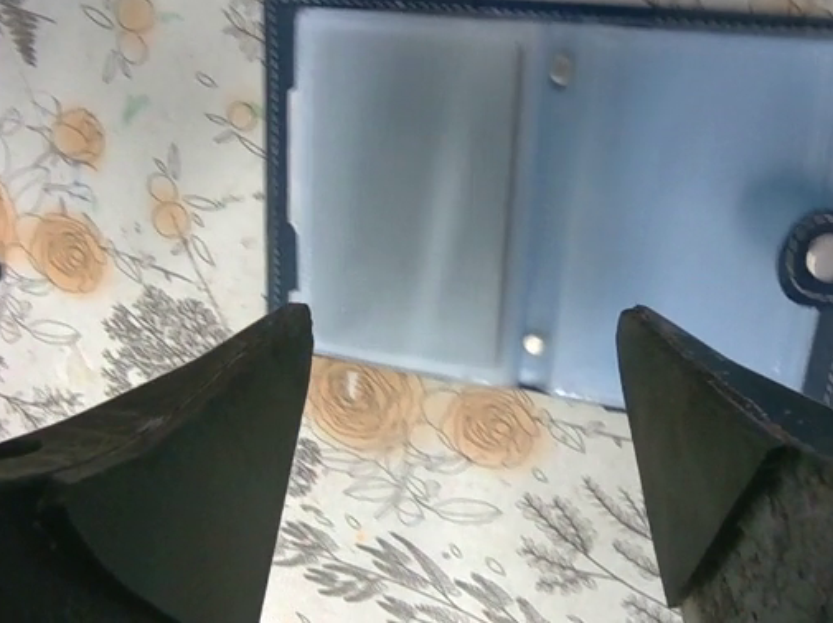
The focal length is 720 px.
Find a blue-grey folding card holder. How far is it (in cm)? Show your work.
Position in the image: (550, 162)
Edges: (586, 399), (610, 8)
Apparent size = sqrt((610 - 586)^2 + (399 - 8)^2) = 392 px
Actual size: about 10.0 cm
Depth = focal length * actual size / apparent size = 720 * 10.0 / 392 = 18.4 cm
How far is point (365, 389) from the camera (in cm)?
21.6
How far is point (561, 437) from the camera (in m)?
0.20
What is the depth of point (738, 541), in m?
0.08
